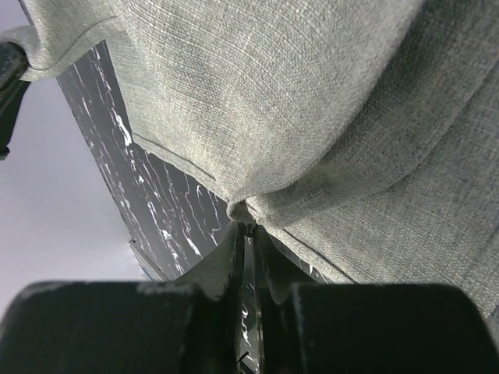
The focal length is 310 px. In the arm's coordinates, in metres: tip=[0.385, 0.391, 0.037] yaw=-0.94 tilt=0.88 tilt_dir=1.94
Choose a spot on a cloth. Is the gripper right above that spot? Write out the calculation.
Cloth: pixel (338, 118)
Going straight down, the gripper lands at: (280, 210)
Gap right in the picture ≈ 0.034 m
Gap up in the picture ≈ 0.069 m
Picture right, in the arm's axes = (cos(yaw), sin(yaw)) = (cos(-0.94), sin(-0.94)) = (0.590, -0.808)
Picture up, in the arm's axes = (-sin(yaw), cos(yaw)) = (0.808, 0.590)
Move = gap right × picture right + gap up × picture up = 0.034 × (0.590, -0.808) + 0.069 × (0.808, 0.590) = (0.076, 0.013) m
Target = tip + move = (0.385, 0.391) + (0.076, 0.013) = (0.461, 0.404) m
Distance to move = √(0.076² + 0.013²) = 0.077 m
Lined up (within 0.02 m)? 0.077 ≥ 0.02, so no
